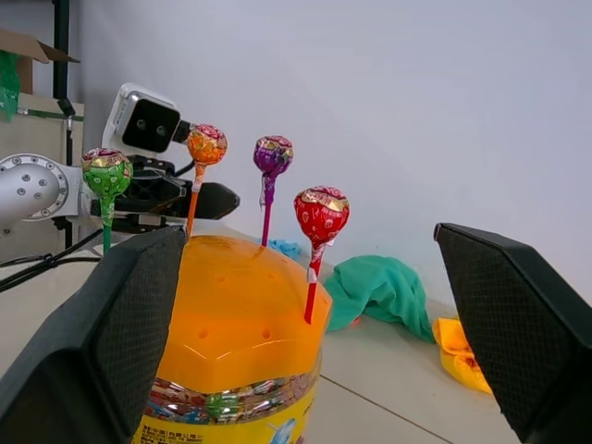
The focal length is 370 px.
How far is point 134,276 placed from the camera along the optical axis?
6.9 centimetres

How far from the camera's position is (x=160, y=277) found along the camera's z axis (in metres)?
0.08

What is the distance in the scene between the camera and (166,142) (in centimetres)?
30.4

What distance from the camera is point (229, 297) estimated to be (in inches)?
7.77

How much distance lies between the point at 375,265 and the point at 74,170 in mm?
424

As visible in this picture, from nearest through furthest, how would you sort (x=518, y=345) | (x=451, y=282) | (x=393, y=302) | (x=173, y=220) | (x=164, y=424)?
(x=518, y=345) → (x=451, y=282) → (x=164, y=424) → (x=173, y=220) → (x=393, y=302)

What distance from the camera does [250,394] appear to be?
0.590ft

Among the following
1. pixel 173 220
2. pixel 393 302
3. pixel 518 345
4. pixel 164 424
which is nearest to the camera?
pixel 518 345

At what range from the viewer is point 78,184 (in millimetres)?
336

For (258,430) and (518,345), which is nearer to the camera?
(518,345)

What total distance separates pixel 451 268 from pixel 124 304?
0.08 meters

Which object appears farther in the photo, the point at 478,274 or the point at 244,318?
the point at 244,318

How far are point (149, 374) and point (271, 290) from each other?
5.19 inches

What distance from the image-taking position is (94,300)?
6.1cm

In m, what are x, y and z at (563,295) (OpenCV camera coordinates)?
(0.047, 0.013, 0.062)

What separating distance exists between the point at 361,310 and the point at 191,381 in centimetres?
38.0

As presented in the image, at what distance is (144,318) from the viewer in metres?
0.07

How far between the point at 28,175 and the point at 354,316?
16.45 inches

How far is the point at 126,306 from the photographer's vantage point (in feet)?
0.21

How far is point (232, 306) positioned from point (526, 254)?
0.486 ft

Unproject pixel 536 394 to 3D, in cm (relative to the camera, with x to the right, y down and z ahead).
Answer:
(4.3, 3.1, 6.3)

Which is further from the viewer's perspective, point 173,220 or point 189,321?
point 173,220

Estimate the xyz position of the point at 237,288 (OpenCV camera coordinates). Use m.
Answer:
(-0.030, 0.038, 0.204)
